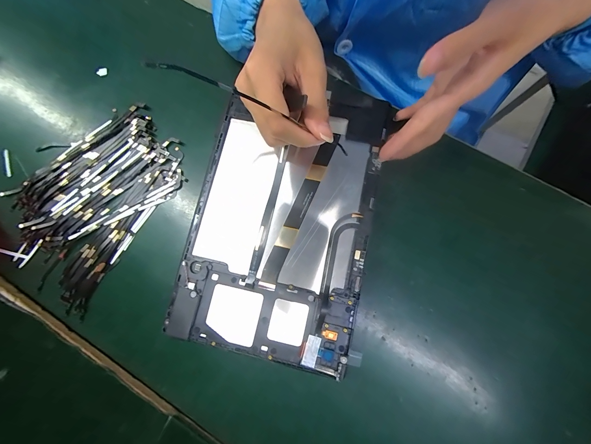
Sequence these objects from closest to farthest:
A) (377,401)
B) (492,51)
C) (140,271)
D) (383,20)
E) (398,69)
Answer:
(492,51) → (377,401) → (140,271) → (383,20) → (398,69)

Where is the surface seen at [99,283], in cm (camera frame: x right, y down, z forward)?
(-18.7, 5.9, 24.6)

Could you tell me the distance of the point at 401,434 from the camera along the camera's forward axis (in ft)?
0.696

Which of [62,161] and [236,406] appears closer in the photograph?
[236,406]

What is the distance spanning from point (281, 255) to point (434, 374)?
0.539 ft

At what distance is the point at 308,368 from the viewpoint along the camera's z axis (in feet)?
0.653

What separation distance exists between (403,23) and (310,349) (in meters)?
0.345

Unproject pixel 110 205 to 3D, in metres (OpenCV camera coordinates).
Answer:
(-0.186, -0.016, 0.259)

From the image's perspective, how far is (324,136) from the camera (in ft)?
0.606

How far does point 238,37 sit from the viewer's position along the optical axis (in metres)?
0.235

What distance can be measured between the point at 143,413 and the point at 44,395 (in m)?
0.091

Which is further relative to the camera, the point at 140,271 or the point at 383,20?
the point at 383,20

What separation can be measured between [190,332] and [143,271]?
0.084 meters

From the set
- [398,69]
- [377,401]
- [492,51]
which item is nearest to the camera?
[492,51]

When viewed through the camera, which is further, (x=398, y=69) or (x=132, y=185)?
(x=398, y=69)

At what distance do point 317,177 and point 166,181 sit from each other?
0.499 feet

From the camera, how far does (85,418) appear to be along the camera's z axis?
21.8cm

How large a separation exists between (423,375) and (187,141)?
0.310 meters

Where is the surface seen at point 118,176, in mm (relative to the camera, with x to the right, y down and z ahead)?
(-178, -45, 260)

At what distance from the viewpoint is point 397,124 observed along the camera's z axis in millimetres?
249

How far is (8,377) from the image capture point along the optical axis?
0.224 meters

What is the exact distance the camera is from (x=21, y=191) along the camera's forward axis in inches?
10.26

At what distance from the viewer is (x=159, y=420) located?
0.211 metres
